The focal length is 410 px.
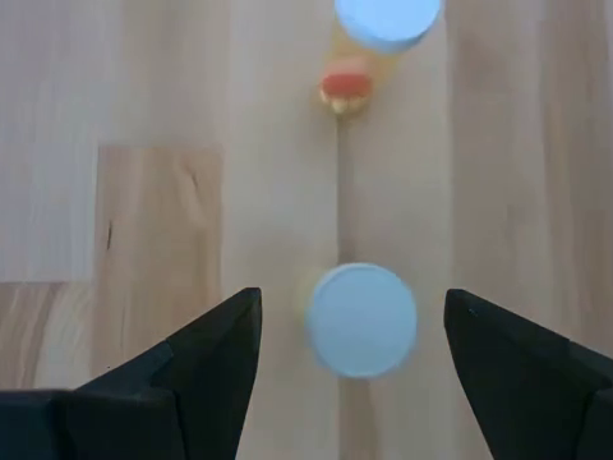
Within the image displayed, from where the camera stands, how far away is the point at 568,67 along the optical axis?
172 mm

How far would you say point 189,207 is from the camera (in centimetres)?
14.6

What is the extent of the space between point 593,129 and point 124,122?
0.613 ft

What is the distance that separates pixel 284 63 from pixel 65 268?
105mm

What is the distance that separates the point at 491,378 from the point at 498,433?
0.01 metres

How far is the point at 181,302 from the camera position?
0.14 metres

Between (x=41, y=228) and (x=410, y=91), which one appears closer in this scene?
(x=41, y=228)

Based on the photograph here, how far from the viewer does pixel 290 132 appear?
0.15 m

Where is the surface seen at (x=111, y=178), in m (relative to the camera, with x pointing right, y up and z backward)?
(-0.067, 0.018, -0.143)

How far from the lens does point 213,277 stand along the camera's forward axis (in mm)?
145

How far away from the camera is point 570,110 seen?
17.0cm

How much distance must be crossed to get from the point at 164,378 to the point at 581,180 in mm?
178

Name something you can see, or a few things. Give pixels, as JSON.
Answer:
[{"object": "white-capped clear bottle", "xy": [362, 318]}]

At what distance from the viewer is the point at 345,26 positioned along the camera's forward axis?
4.06 inches

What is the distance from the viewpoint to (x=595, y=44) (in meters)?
0.17

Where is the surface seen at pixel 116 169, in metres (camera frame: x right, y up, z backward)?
(-0.065, 0.021, -0.144)
